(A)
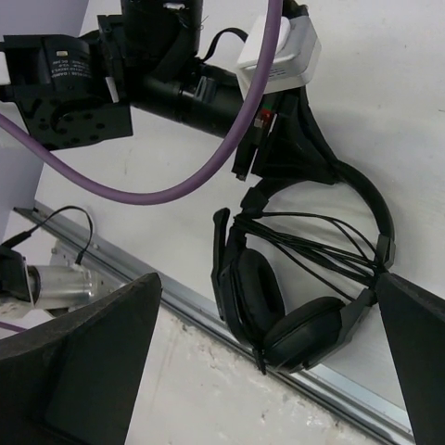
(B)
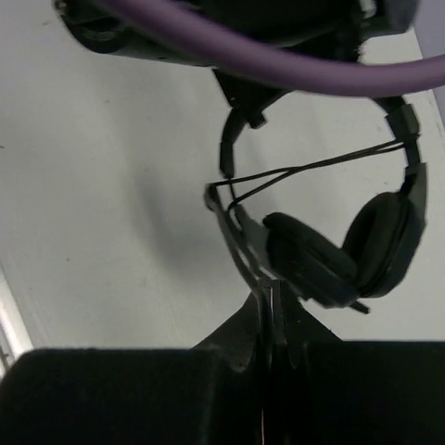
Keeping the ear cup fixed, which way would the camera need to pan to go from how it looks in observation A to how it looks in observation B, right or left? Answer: Left
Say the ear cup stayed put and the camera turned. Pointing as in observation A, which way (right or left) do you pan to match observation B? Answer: Left
